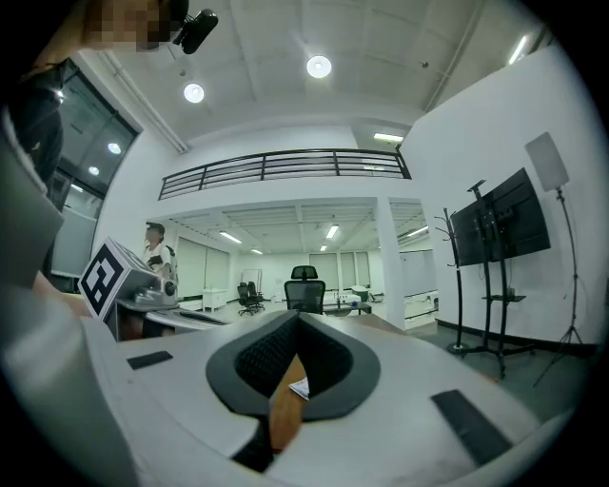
Point [378, 185] has a depth from the camera of 2.25 m.
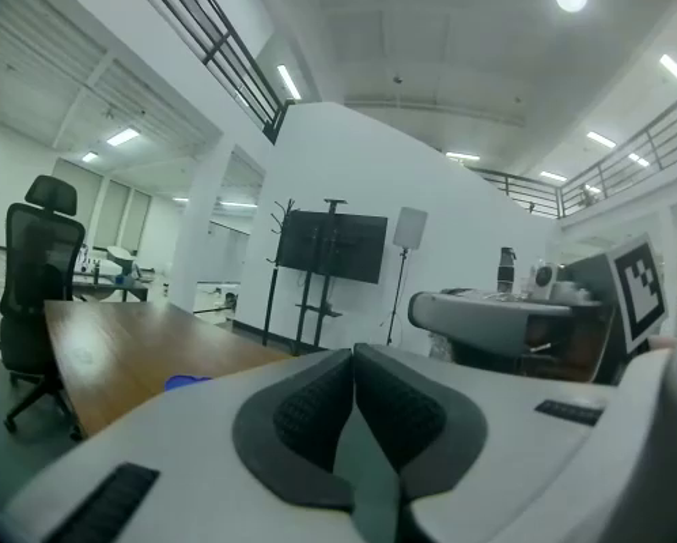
Point [173, 233] has a depth from the camera of 5.12 m.
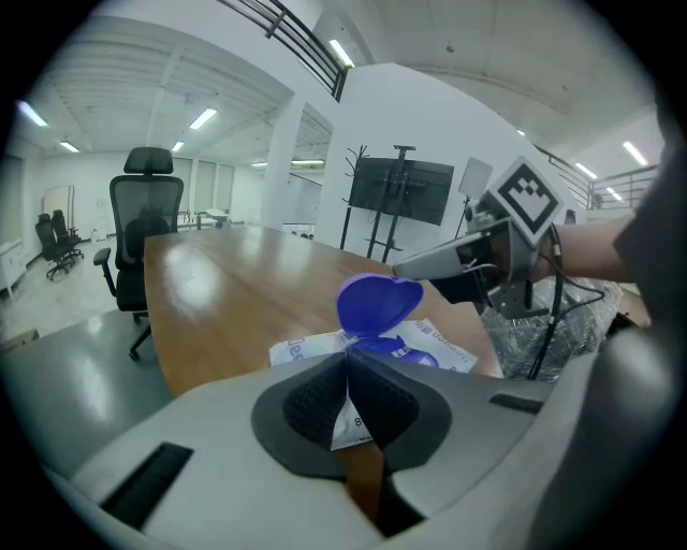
Point [411, 291] has a depth from the camera of 0.16 m.
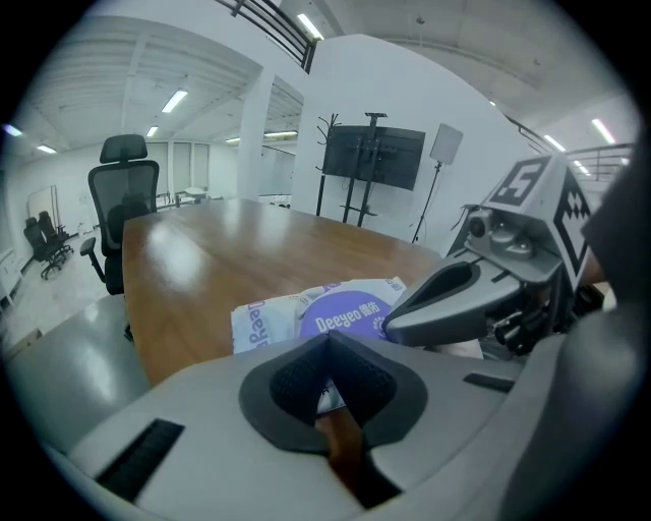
The lid seen at [350, 311] has a depth from the camera of 0.14 m.
